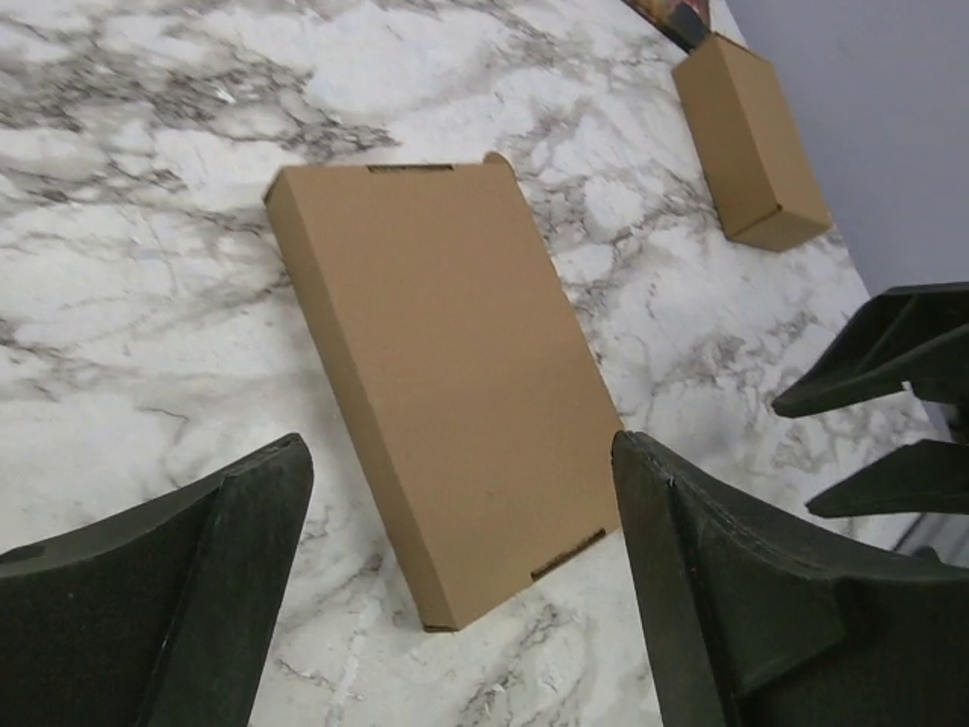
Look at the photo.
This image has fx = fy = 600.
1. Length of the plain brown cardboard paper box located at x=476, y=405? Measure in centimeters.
19.5
